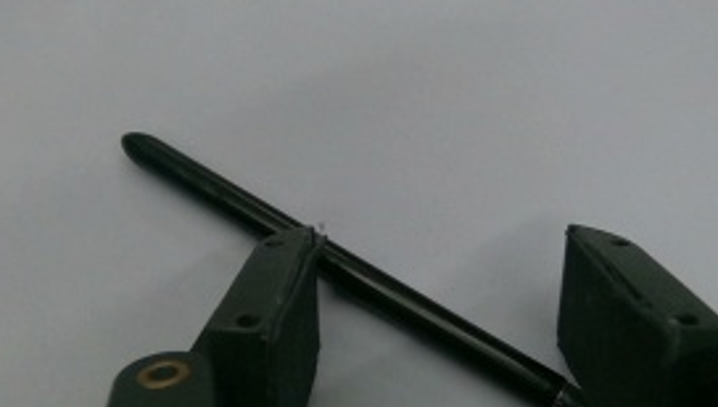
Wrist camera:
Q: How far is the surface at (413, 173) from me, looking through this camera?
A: Estimated at 4.9 inches.
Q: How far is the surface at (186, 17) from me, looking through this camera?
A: Estimated at 6.0 inches.
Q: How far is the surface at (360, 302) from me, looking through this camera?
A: Estimated at 4.4 inches.
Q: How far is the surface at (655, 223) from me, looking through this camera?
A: Estimated at 4.6 inches.
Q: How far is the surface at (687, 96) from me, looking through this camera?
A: Estimated at 5.2 inches.
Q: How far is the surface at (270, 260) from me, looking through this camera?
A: Estimated at 3.4 inches.
